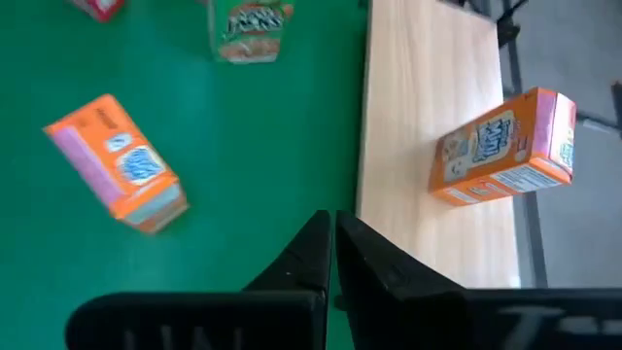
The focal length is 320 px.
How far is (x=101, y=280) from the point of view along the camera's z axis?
272 millimetres

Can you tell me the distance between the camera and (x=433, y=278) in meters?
0.063

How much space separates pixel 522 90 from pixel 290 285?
6.863 feet

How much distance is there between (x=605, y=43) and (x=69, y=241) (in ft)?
9.749

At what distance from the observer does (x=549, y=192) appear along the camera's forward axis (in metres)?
1.557

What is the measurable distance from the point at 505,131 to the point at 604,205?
1946 millimetres

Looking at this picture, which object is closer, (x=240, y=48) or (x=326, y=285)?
(x=326, y=285)

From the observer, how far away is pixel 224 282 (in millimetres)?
300

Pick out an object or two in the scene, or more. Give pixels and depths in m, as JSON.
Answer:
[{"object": "shelved box", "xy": [506, 146], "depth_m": 0.259}]

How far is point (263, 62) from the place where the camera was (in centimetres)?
38.0

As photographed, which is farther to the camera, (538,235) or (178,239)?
(538,235)

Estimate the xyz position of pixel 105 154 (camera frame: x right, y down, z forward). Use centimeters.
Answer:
(-12.0, -1.2, 18.7)

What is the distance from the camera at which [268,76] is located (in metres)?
0.377

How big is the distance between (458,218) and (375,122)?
0.453 feet

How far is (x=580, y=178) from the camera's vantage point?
64.84 inches

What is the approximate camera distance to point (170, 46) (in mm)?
352

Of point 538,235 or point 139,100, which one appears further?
point 538,235

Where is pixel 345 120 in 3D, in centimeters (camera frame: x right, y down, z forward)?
(4.6, -6.6, 39.1)
